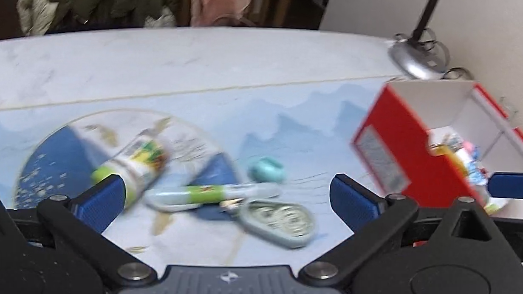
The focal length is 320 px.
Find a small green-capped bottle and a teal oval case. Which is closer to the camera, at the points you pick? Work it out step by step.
Small green-capped bottle: at (134, 162), depth ≈ 28.4 cm
Teal oval case: at (266, 170), depth ≈ 33.7 cm
Compare the depths: 28.4 < 33.7
Closer to the camera: small green-capped bottle
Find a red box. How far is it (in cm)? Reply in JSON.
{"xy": [389, 154], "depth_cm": 35.4}
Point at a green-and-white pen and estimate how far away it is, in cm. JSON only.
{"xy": [206, 194], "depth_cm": 30.1}
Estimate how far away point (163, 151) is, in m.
0.310
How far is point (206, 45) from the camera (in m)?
0.553
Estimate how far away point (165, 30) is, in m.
0.564
